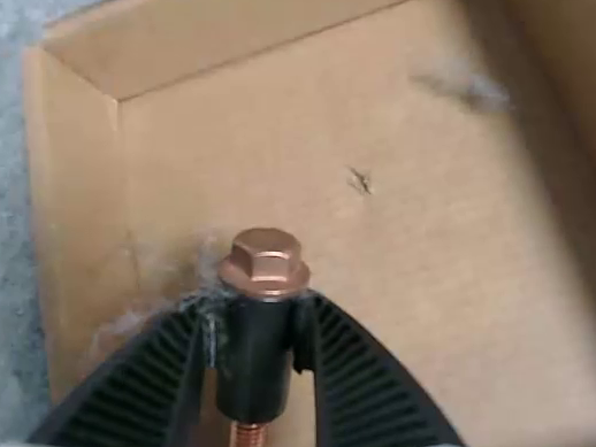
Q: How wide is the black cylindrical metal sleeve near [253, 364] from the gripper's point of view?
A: about 0.7 inches
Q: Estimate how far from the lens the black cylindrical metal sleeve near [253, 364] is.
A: about 4.7 inches
